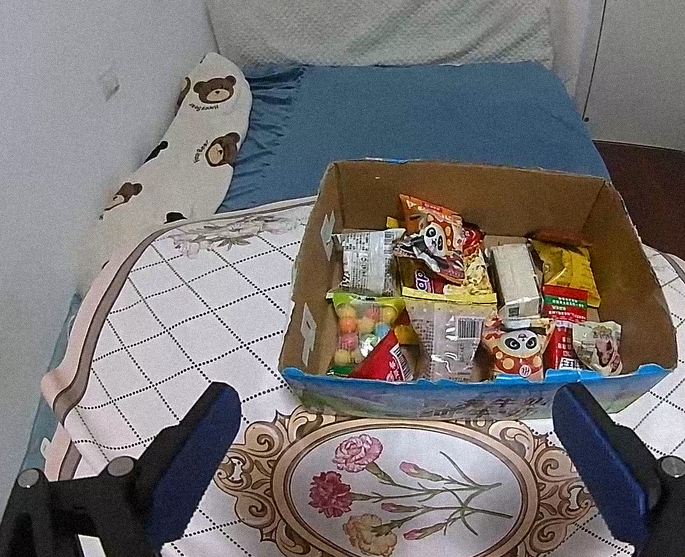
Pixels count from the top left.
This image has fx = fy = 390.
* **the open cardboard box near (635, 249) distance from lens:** 31 centimetres
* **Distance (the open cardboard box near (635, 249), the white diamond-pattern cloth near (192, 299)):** 50 centimetres
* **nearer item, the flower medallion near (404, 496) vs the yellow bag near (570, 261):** The flower medallion
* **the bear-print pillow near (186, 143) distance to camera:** 118 centimetres
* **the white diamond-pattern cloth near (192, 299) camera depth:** 44 centimetres
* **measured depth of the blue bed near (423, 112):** 119 centimetres
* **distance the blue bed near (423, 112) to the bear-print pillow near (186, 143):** 81 centimetres
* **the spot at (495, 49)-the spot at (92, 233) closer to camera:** The spot at (92, 233)
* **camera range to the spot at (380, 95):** 129 centimetres
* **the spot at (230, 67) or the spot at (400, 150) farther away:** The spot at (230, 67)
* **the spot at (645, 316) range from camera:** 29 centimetres
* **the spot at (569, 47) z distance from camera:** 127 centimetres
